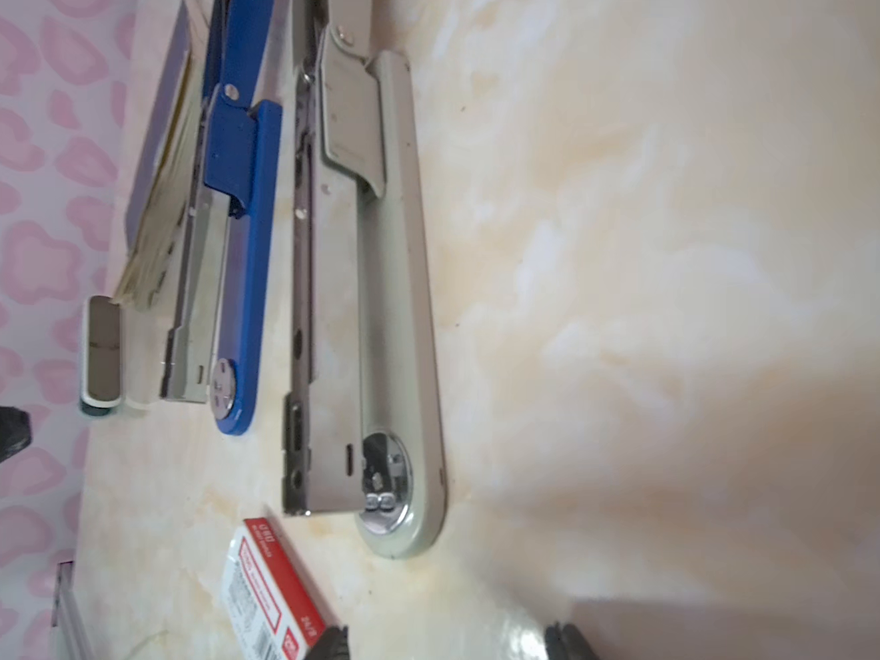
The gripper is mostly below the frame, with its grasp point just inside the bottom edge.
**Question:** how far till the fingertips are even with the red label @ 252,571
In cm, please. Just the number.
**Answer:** 7.2

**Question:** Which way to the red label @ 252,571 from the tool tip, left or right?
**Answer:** left

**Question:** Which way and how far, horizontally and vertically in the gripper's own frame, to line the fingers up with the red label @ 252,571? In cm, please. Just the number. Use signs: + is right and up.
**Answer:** [-7.7, -5.4]

